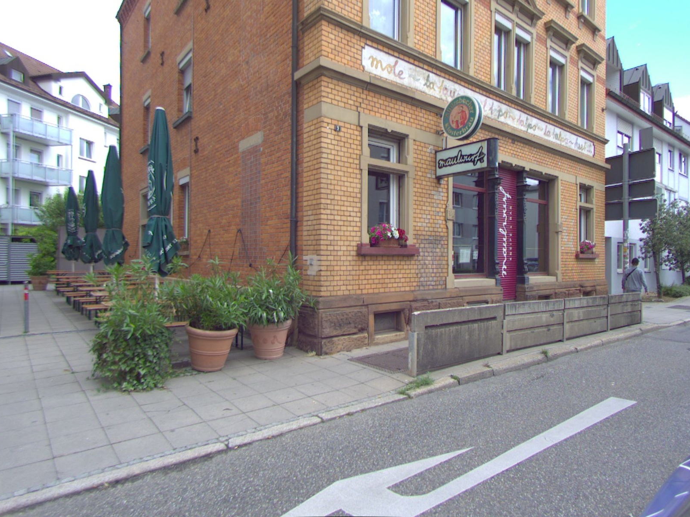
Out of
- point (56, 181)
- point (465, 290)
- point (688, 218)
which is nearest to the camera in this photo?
point (465, 290)

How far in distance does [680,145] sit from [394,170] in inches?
1021

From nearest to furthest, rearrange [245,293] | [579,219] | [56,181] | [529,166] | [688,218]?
[245,293] < [529,166] < [579,219] < [688,218] < [56,181]

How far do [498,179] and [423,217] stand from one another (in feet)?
8.89

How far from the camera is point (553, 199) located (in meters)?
11.8

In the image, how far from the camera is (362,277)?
7.18m

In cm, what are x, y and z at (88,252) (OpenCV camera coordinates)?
(-729, -16, 1223)

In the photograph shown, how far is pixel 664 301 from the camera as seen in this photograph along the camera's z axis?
17.1 m

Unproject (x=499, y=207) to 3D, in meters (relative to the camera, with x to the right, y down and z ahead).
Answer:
(3.69, -1.18, 10.16)

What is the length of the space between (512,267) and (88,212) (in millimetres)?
11647

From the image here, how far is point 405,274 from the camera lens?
785cm

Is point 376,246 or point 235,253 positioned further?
point 235,253

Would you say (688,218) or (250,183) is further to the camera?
(688,218)

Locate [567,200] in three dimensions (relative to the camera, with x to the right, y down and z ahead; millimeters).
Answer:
(6199, -1556, 11858)

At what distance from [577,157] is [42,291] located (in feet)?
60.8

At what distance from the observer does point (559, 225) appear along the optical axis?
11.6 meters

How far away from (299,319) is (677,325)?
10203 millimetres

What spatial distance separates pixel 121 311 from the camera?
5.01 metres

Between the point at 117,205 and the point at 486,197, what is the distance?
8373 millimetres

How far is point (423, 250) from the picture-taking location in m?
8.16

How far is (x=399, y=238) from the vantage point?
7.62m

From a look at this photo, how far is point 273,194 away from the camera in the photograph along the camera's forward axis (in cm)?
791

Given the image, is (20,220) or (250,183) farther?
(20,220)
